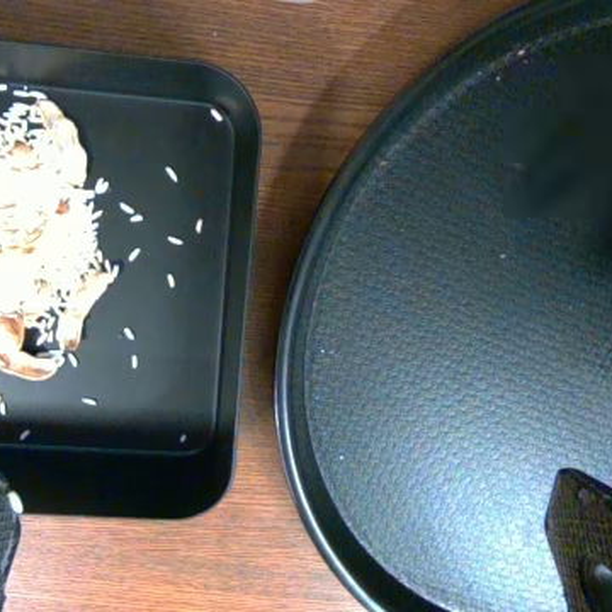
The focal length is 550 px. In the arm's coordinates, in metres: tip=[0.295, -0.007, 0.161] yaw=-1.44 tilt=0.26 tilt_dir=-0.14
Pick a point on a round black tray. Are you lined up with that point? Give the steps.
Round black tray: at (563, 255)
Spot straight below the gripper: (259, 305)
Gap right in the image ≈ 0.148 m
Gap up in the image ≈ 0.025 m
Image right, in the arm's axes = (cos(yaw), sin(yaw)) = (cos(-1.44), sin(-1.44)) = (0.130, -0.991)
Image up, in the arm's axes = (-sin(yaw), cos(yaw)) = (0.991, 0.130)
Move = gap right × image right + gap up × image up = 0.148 × (0.130, -0.991) + 0.025 × (0.991, 0.130) = (0.044, -0.143) m
Goal = tip + move = (0.295, -0.007) + (0.044, -0.143) = (0.339, -0.150) m
Distance to move = √(0.044² + (-0.143)²) = 0.150 m
Lined up (within 0.02 m)? 0.150 ≥ 0.02, so no
